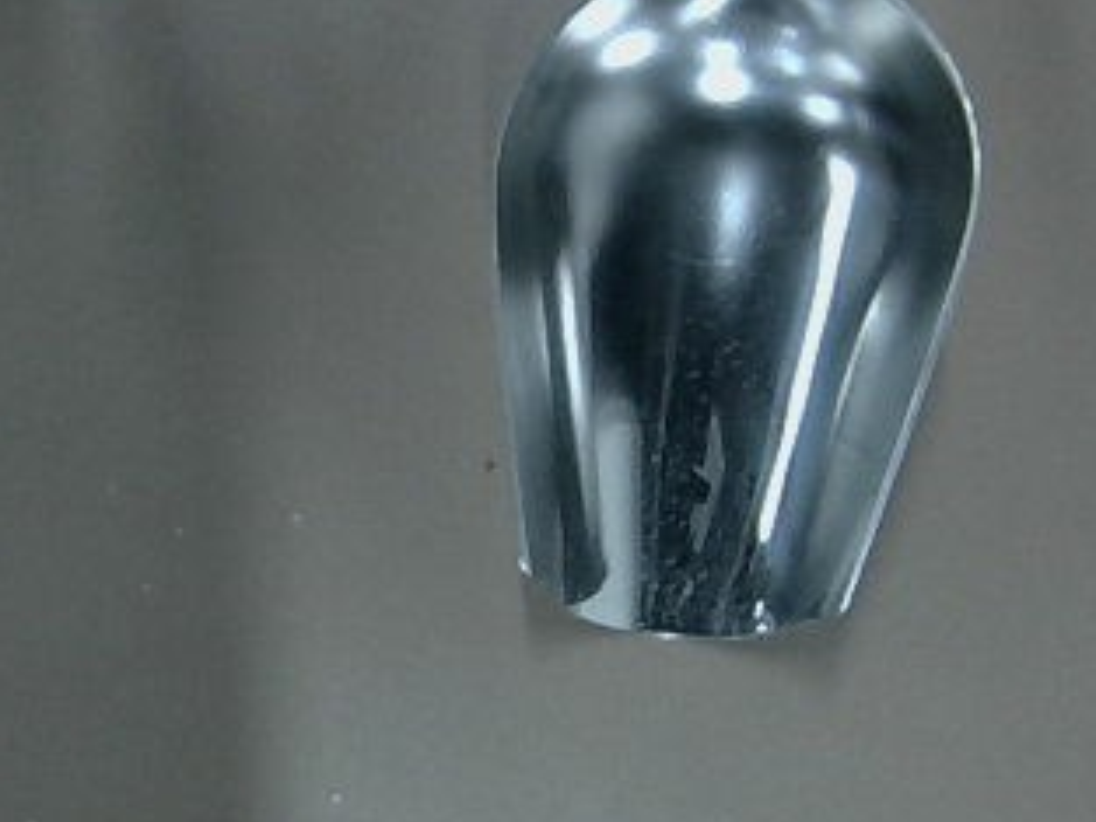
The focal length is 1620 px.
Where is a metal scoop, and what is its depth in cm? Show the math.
Position in the image: (737, 159)
Edge pixels: (523, 92), (964, 92)
Apparent span = 964 − 523 = 441 px
Physical span ≈ 8.6 cm
Distance = focal length × physical span / apparent span = 1620 × 8.6 / 441 = 31.6 cm
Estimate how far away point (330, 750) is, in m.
0.364
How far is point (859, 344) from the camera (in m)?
0.328
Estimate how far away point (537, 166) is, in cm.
33.4
